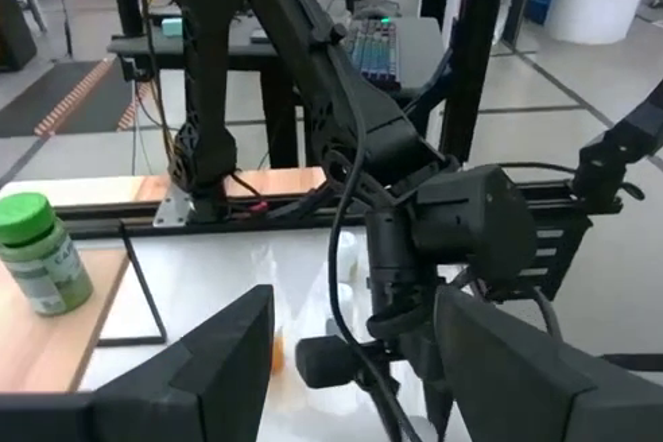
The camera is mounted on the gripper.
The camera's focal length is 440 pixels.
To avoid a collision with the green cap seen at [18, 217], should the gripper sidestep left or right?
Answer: right
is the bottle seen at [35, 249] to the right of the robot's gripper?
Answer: nope
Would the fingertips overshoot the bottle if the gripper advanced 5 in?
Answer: nope
